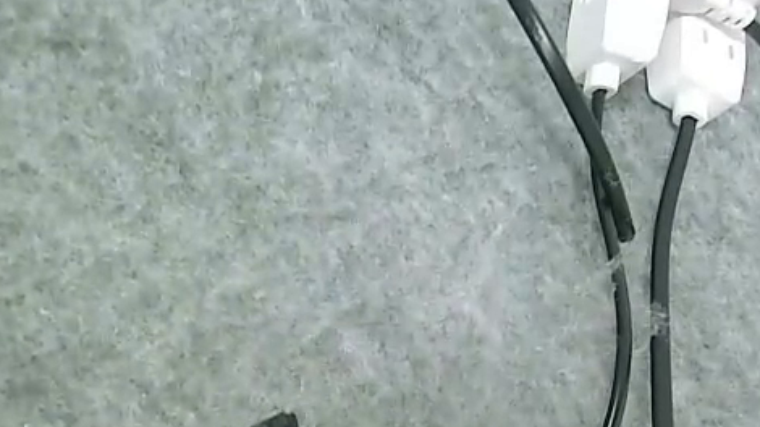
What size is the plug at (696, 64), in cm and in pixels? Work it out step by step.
Actual size ≈ 3.3 cm
Edges: (696, 16), (696, 118)
Size in pixels = 118 - 16 = 102 px
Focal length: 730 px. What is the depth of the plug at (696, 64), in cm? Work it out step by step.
Depth = focal length × actual size / size in pixels = 730 × 3.3 / 102 = 23.6 cm
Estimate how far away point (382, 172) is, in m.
0.191
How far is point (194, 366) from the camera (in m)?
0.159
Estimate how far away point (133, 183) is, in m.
0.165
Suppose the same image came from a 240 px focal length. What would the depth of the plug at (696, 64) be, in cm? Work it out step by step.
Depth = focal length × actual size / size in pixels = 240 × 3.3 / 102 = 7.8 cm
